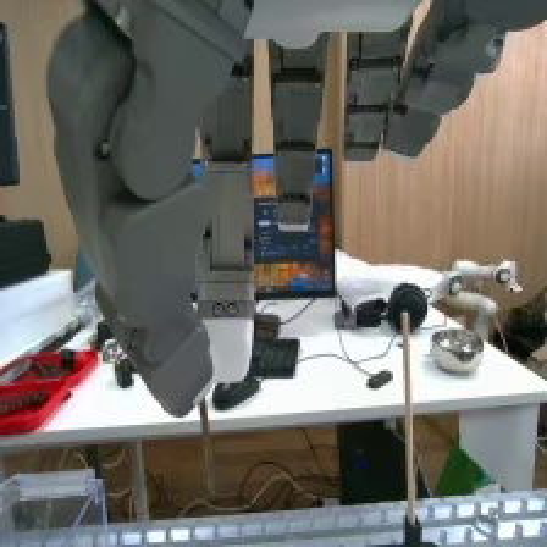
Quick check: how far is the surface at (x=528, y=384) from the surface at (x=367, y=404), in centimetres?

approx. 33.8 cm

Would you say the surface at (x=150, y=399) or the surface at (x=330, y=452) is farther from the camera?

the surface at (x=330, y=452)

The surface at (x=394, y=357) and the surface at (x=440, y=181): which of them is farther from the lens?

the surface at (x=440, y=181)

Report the point-to-point distance between the surface at (x=150, y=399) and the surface at (x=330, y=452). (in centimetres)

approx. 124.6 cm

